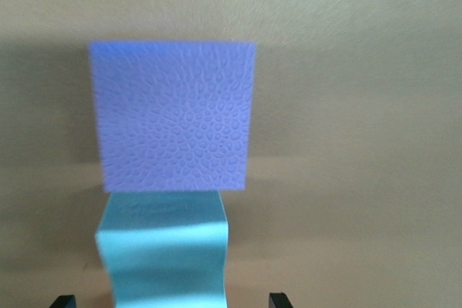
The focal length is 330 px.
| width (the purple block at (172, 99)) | 60 mm. |
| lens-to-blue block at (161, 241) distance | 136 mm. |
